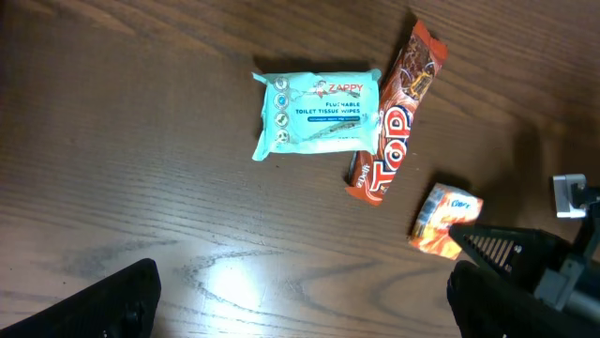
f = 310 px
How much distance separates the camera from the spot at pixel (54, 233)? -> 27.3 cm
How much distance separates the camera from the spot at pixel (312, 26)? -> 28.9 cm
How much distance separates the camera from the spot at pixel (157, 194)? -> 28.6 cm
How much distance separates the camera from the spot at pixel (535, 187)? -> 37.8 cm
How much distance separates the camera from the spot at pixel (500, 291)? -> 7.3 cm
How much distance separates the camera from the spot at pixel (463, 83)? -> 33.2 cm
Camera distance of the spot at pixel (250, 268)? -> 31.8 cm
